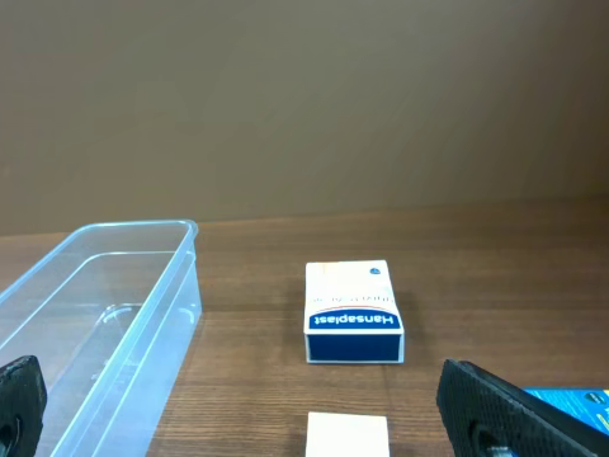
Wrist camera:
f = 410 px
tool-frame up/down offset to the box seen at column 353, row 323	14.0 cm down
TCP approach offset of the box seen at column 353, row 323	20.2 cm
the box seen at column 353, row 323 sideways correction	8.1 cm to the right
